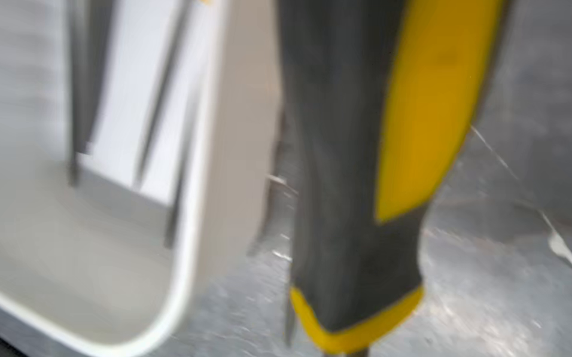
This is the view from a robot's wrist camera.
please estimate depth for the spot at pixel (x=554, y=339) 14.0cm.
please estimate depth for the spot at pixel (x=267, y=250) 19.8cm.
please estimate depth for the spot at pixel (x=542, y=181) 13.5cm.
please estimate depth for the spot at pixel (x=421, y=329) 16.5cm.
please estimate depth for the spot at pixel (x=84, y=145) 24.3cm.
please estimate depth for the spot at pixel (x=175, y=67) 20.6cm.
